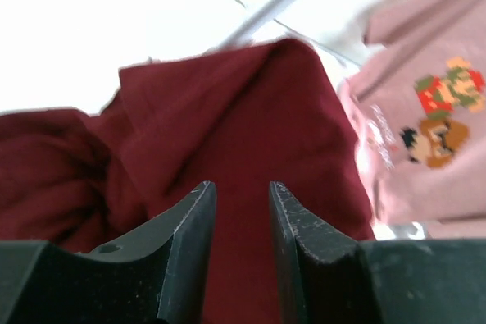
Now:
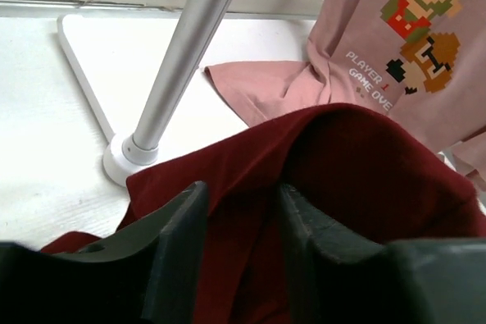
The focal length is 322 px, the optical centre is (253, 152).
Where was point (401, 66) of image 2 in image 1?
[413, 136]
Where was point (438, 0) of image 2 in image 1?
[467, 93]
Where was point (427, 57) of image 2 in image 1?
[439, 138]
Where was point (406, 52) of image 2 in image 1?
[422, 125]
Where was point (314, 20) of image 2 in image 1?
[357, 67]
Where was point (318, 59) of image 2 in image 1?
[347, 100]
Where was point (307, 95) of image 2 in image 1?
hidden
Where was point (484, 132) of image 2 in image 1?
[461, 221]
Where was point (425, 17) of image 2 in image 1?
[450, 103]
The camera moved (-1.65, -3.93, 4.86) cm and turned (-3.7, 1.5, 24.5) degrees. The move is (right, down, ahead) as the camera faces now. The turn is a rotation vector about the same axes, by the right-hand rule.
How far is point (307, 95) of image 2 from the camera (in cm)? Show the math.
Same point in image 1: hidden, so can't triangulate
Depth by eye ≈ 47.4 cm
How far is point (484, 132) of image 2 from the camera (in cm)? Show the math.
Same point in image 1: (461, 221)
Lens distortion: small
Corrected for the turn = (461, 221) rotated by (3.7, -1.5, -24.5) degrees = (454, 111)
Disparity in x = 454 - 484 = -30 px
Pixels from centre = 454 - 253 = 201 px
Depth = (focal length · move right - pixels from centre · move ahead) / disparity = (322 · (-1.65) - 201 · 4.86) / (-30) = (-531.3 - 976.86) / (-30) = -1508.16 / (-30) = 50.3 cm
